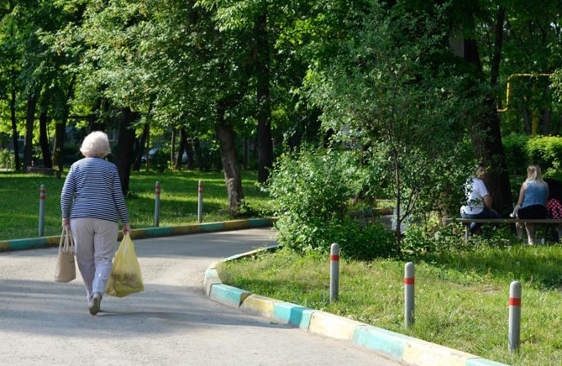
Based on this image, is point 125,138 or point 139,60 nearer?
point 139,60

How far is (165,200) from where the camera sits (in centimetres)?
2680

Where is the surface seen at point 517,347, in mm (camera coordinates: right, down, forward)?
(1979, 1384, 7368)

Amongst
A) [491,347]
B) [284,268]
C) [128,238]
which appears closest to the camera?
[491,347]

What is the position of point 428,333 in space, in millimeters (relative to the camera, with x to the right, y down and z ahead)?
(1344, 1379, 8052)

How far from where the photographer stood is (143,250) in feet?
52.9

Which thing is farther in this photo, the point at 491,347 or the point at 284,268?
the point at 284,268

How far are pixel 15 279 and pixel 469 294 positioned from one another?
613cm

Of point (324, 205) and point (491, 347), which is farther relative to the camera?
point (324, 205)

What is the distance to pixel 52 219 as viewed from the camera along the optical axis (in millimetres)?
20074

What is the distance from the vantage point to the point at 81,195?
30.8ft

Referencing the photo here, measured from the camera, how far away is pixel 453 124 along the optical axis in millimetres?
13654

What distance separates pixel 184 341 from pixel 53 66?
20815 mm

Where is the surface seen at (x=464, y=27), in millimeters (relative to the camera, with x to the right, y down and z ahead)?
(3408, -2886, 16372)

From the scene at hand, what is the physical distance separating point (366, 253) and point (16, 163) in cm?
4612

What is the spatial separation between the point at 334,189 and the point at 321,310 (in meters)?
4.48

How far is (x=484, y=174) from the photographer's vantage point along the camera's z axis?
1768 cm

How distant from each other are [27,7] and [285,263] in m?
22.1

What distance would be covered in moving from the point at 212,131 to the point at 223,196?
5664mm

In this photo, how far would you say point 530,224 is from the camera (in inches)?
620

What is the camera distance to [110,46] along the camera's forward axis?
904 inches

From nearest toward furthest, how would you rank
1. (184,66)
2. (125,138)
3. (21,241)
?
(21,241)
(184,66)
(125,138)

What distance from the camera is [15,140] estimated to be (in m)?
56.3
